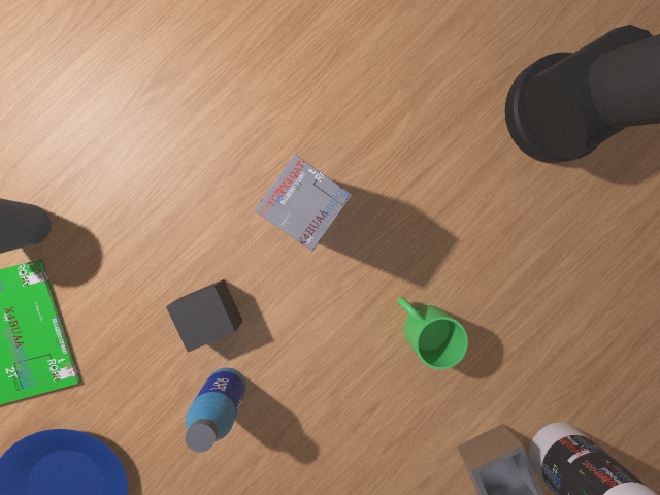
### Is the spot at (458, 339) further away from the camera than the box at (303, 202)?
Yes.

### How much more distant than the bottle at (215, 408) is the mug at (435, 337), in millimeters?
116 mm.

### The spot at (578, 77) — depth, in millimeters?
485 mm.

